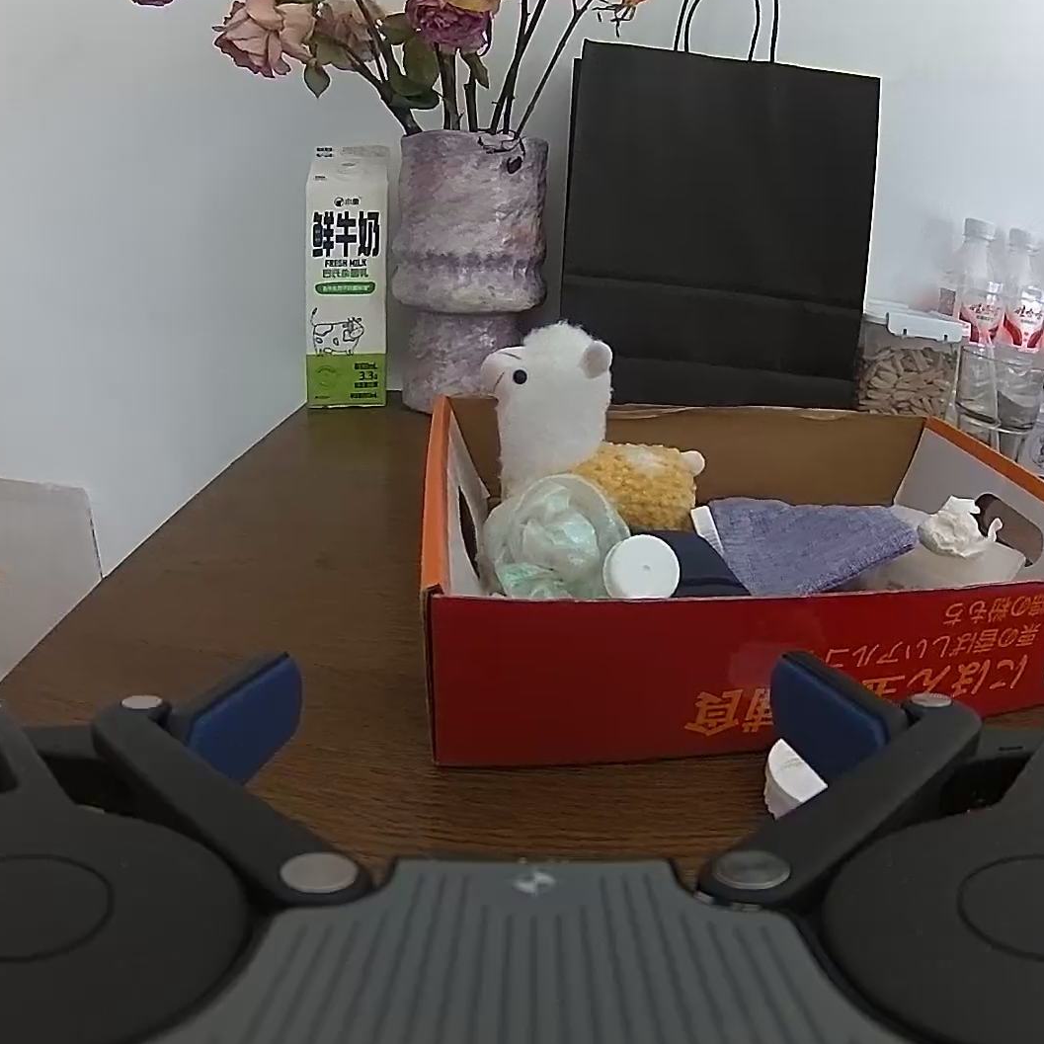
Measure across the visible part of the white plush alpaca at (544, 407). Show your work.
True size ≈ 5.6 cm
Edge pixels: (498, 416), (610, 396)
Apparent size = √((610 − 498)² + (416 − 396)²) = 114 px
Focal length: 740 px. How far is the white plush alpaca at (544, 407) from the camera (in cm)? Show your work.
Depth = focal length × true size / apparent size = 740 × 5.6 / 114 = 36.4 cm
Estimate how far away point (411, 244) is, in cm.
57.5
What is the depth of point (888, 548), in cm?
31.0
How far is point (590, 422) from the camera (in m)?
0.36
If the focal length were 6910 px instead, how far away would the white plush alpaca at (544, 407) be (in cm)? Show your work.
Depth = focal length × true size / apparent size = 6910 × 5.6 / 114 = 339.4 cm
